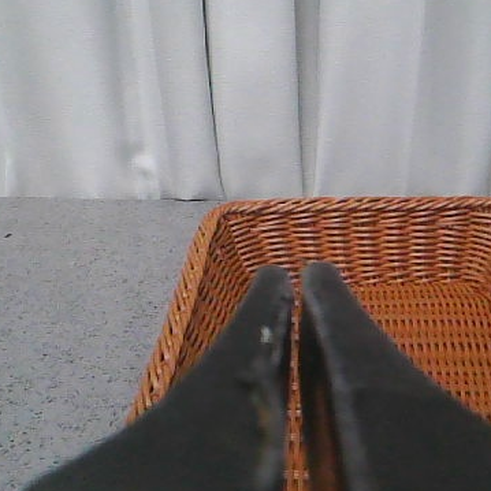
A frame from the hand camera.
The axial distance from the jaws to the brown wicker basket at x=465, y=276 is 342 millimetres.
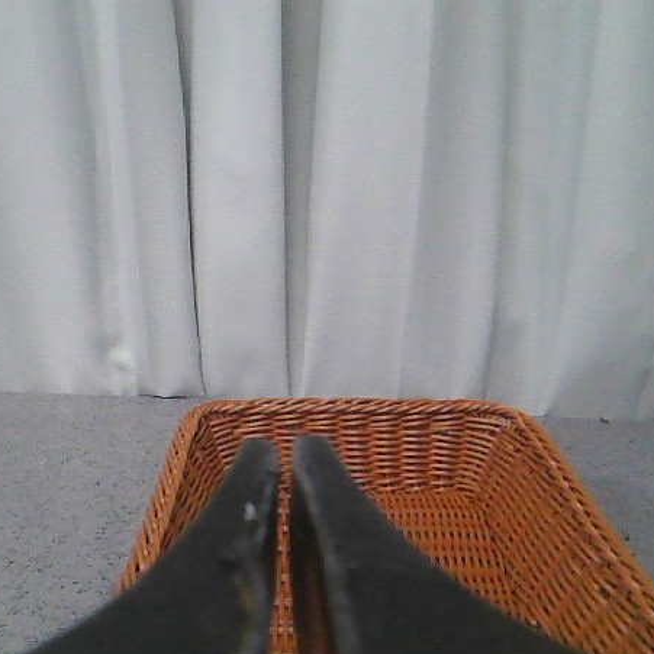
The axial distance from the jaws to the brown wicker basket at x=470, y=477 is 334 millimetres.
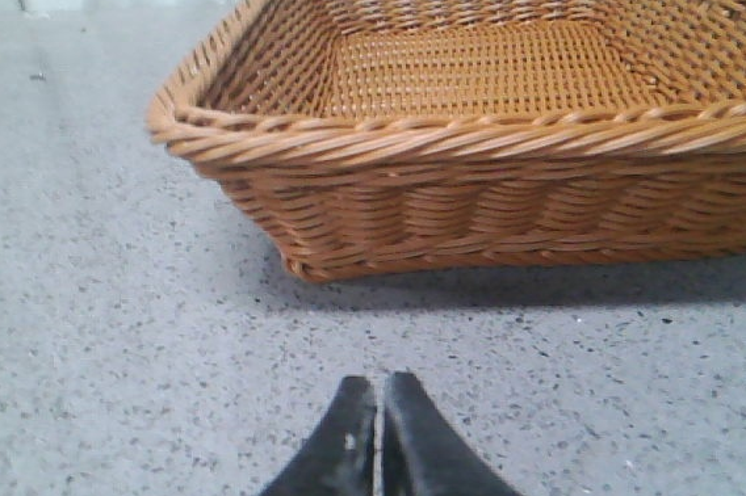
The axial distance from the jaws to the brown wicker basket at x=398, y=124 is 82 millimetres.
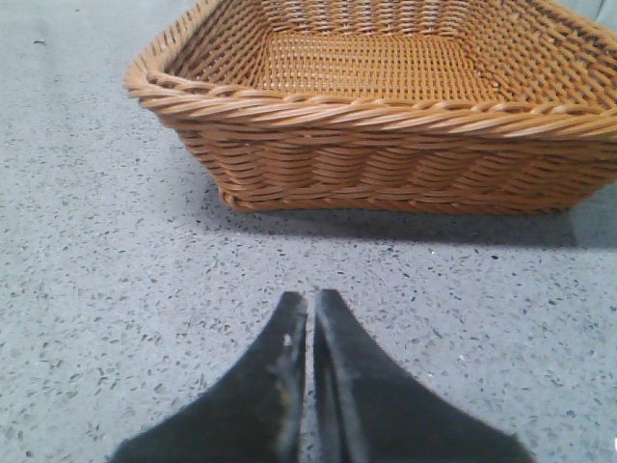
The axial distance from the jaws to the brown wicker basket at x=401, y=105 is 81 millimetres.
